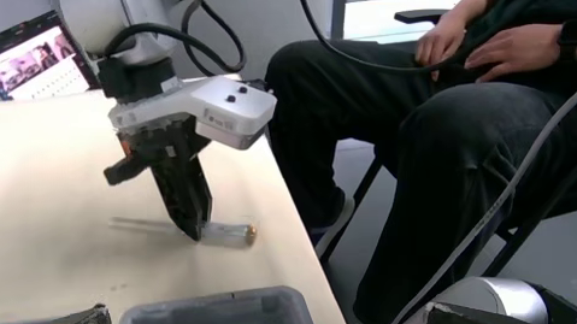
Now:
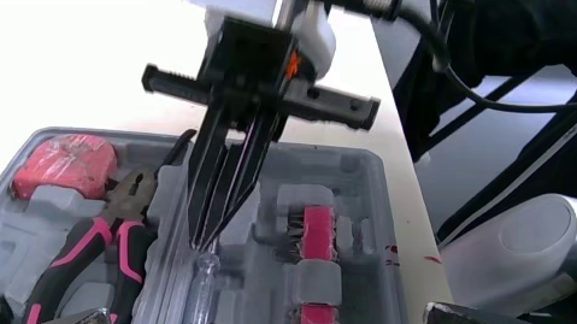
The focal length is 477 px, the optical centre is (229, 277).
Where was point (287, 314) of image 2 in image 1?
out of view
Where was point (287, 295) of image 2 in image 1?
out of view
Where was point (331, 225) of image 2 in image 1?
out of view
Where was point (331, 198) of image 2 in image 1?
out of view
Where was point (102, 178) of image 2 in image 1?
out of view
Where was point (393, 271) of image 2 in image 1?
out of view
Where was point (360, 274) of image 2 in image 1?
out of view
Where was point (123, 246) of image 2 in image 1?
out of view
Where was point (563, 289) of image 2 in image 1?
out of view
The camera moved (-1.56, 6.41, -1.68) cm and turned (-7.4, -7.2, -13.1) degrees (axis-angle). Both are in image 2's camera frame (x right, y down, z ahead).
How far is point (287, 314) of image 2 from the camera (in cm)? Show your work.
Same point in image 1: out of view, so can't triangulate
Depth ≈ 23.5 cm
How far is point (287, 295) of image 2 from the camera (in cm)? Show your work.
Same point in image 1: out of view, so can't triangulate
Depth ≈ 24.4 cm
